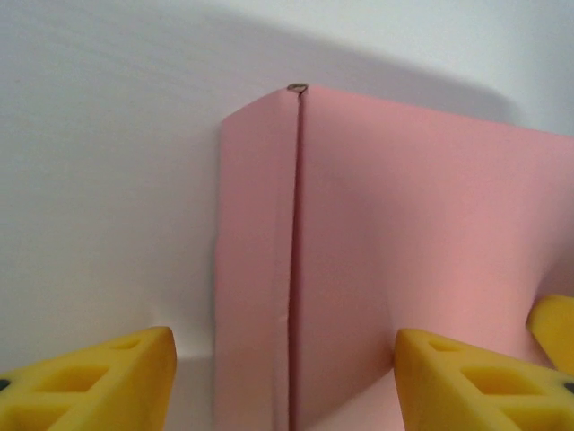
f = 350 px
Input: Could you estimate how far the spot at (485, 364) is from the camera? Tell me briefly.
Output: I'd estimate 0.071 m.
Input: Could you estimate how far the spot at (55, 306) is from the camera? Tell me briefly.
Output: I'd estimate 0.088 m.
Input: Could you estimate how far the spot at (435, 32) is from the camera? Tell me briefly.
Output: I'd estimate 0.149 m.
